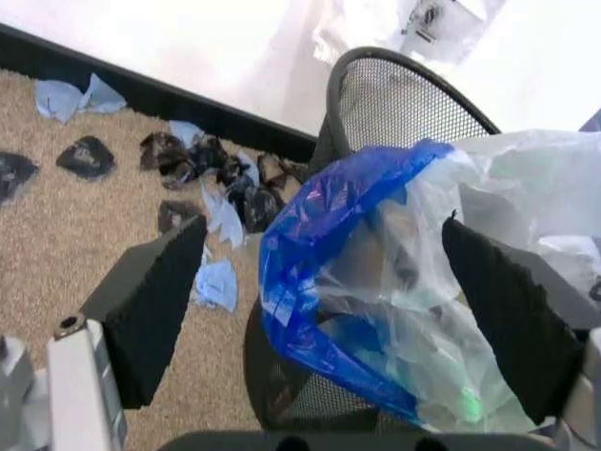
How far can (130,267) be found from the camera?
8.8cm

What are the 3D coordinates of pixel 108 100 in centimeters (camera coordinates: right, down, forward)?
(-28.7, -14.0, 45.6)

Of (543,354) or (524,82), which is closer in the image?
(543,354)

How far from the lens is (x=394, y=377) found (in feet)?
0.539

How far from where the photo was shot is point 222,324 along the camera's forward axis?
0.384 meters

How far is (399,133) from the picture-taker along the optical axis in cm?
31.5

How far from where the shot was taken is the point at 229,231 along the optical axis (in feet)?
1.421

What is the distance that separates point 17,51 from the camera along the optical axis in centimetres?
41.2

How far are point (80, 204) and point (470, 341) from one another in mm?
430

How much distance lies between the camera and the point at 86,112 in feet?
1.459

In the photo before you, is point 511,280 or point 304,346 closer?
point 511,280

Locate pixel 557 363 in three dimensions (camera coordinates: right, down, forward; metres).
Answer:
(0.064, 0.026, 0.077)

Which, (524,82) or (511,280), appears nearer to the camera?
(511,280)

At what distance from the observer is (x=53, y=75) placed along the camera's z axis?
43.2cm

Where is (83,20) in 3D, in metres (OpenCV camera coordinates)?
(-0.286, -0.203, 0.403)

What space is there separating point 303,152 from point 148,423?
15.71 inches

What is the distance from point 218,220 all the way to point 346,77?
258mm

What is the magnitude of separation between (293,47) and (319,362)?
39.7 centimetres

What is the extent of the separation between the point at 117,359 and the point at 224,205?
1.247ft

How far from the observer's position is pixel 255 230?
1.495 feet

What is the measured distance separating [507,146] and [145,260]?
0.155 metres

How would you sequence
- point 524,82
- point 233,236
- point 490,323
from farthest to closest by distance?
point 524,82, point 233,236, point 490,323

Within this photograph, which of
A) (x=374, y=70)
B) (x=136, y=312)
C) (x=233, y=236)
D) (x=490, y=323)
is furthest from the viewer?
(x=233, y=236)
